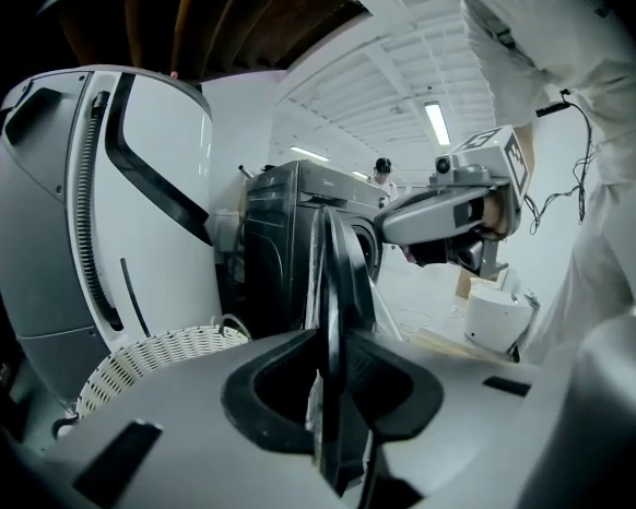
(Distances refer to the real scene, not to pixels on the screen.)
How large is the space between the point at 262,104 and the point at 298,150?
253.4 cm

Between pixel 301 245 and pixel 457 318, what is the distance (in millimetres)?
2317

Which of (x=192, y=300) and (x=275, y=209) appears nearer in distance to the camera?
(x=192, y=300)

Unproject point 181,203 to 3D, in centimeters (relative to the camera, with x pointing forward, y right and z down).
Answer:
(33.3, -33.5, -12.2)

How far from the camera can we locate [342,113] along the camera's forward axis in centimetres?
239.4

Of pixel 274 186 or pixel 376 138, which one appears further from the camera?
pixel 376 138

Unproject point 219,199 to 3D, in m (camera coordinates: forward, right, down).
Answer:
(1.479, -0.995, -0.547)

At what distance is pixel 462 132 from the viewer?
195.3cm

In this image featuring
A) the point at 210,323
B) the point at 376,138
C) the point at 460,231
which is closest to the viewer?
the point at 460,231

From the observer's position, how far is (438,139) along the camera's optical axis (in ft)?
6.576

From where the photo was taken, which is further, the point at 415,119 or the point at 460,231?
the point at 415,119

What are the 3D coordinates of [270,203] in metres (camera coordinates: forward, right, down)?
(0.569, -0.172, -0.182)

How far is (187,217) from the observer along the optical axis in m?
0.353

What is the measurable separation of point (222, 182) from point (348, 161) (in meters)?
4.274

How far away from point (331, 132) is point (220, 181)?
2.878 meters

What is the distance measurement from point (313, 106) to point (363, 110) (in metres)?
0.875

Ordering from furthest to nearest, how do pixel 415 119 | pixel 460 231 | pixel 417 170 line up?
pixel 417 170, pixel 415 119, pixel 460 231

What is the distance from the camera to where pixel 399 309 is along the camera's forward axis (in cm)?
191.8

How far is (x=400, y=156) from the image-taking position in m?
3.790

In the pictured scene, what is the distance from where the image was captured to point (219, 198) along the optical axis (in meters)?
1.478

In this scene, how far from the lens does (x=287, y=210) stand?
479mm

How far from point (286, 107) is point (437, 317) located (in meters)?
4.020

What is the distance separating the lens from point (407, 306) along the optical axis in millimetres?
2002
